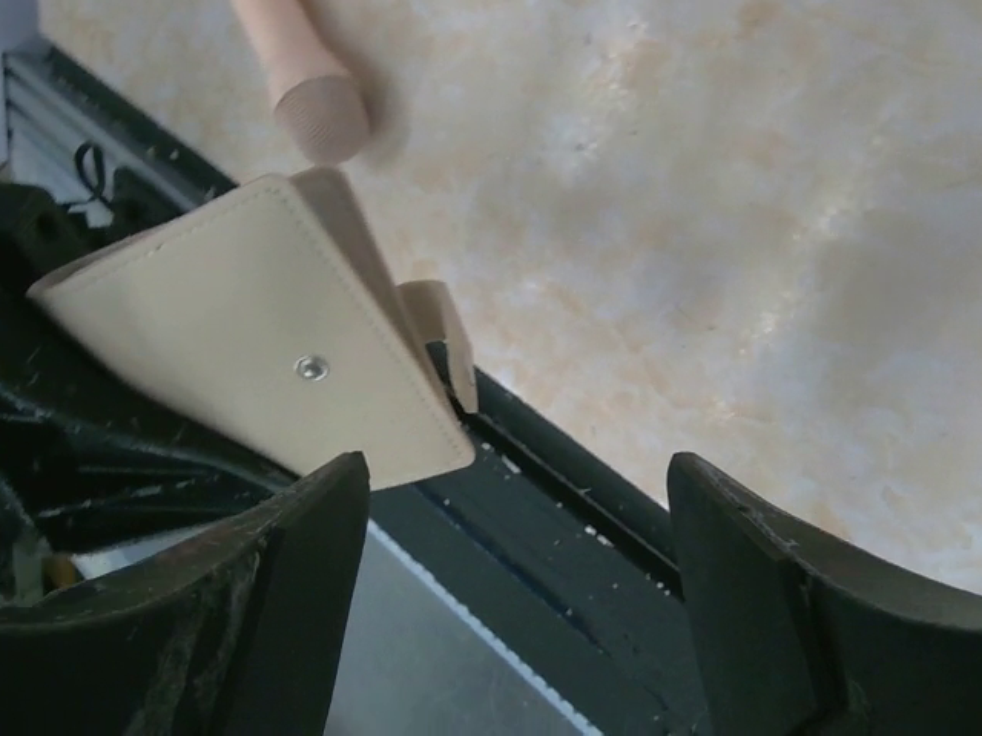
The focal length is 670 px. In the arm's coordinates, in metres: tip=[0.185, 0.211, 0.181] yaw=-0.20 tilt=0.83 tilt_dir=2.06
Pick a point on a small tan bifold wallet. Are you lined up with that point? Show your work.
Small tan bifold wallet: pixel (240, 310)
Where the gripper would land if it went straight down: (747, 336)
Gap right in the picture: about -0.072 m
Gap up in the picture: about 0.029 m
Picture right, in the arm's axes = (cos(yaw), sin(yaw)) = (cos(-0.20), sin(-0.20)) = (0.980, -0.199)
Picture up, in the arm's axes = (-sin(yaw), cos(yaw)) = (0.199, 0.980)
Move = gap right * picture right + gap up * picture up = -0.072 * (0.980, -0.199) + 0.029 * (0.199, 0.980) = (-0.065, 0.043) m
Goal = tip + move = (0.185, 0.211) + (-0.065, 0.043) = (0.120, 0.254) m
Distance to move = sqrt((-0.065)^2 + 0.043^2) = 0.078 m
Lined up (within 0.02 m)? 0.078 >= 0.02, so no
